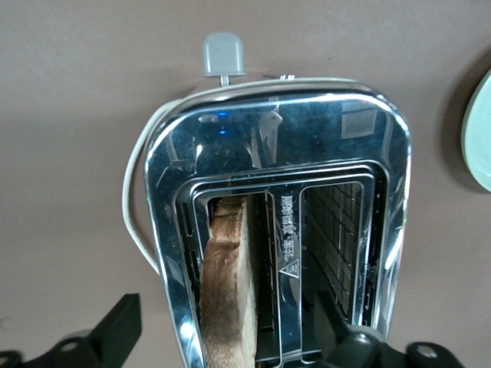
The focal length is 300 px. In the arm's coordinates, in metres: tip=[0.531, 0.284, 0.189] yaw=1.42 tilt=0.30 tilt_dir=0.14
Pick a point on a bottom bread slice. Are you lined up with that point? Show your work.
Bottom bread slice: pixel (229, 274)
Spot straight below the gripper: (229, 299)
Offset right in the image ≈ 0.000 m
Offset up in the image ≈ 0.028 m
Image right, in the arm's axes = (cos(yaw), sin(yaw)) = (cos(1.42), sin(1.42)) = (0.150, 0.989)
Image up, in the arm's axes = (-sin(yaw), cos(yaw)) = (-0.989, 0.150)
Move = offset right × image right + offset up × image up = 0.000 × (0.150, 0.989) + 0.028 × (-0.989, 0.150) = (-0.028, 0.004) m
Target = tip + move = (0.531, 0.284) + (-0.028, 0.004) = (0.503, 0.288) m
Length of the move = √((-0.028)² + 0.004²) = 0.028 m
Lined up (within 0.02 m)? 0.028 ≥ 0.02, so no
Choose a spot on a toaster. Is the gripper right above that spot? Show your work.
Toaster: pixel (317, 147)
Spot straight below the gripper: (229, 299)
Offset right in the image ≈ 0.049 m
Offset up in the image ≈ 0.080 m
Image right, in the arm's axes = (cos(yaw), sin(yaw)) = (cos(1.42), sin(1.42)) = (0.150, 0.989)
Image up, in the arm's axes = (-sin(yaw), cos(yaw)) = (-0.989, 0.150)
Move = offset right × image right + offset up × image up = 0.049 × (0.150, 0.989) + 0.080 × (-0.989, 0.150) = (-0.072, 0.060) m
Target = tip + move = (0.531, 0.284) + (-0.072, 0.060) = (0.459, 0.344) m
Length of the move = √((-0.072)² + 0.060²) = 0.094 m
Lined up (within 0.02 m)? 0.094 ≥ 0.02, so no
